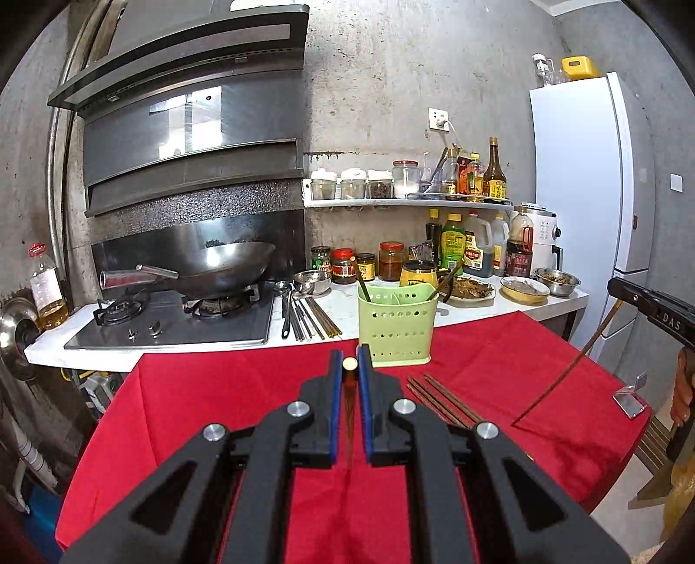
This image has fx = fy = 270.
[request] Checking: how far is the point at (379, 484) from my camera right now? Roughly is fine.
[reply] 0.25 m.
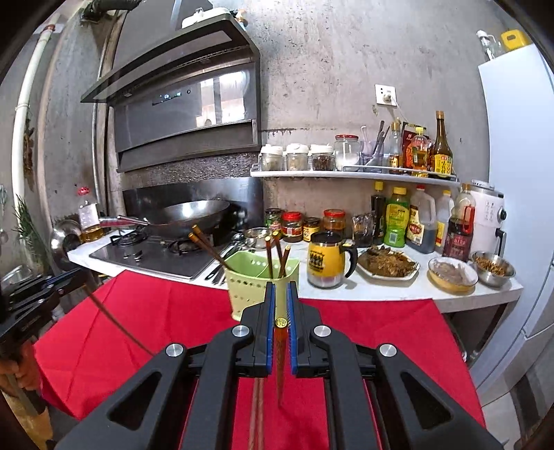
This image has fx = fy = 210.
[request] Checking: how far is the point at (114, 156) from my camera right now? Roughly is fine.
[reply] 0.98 m.
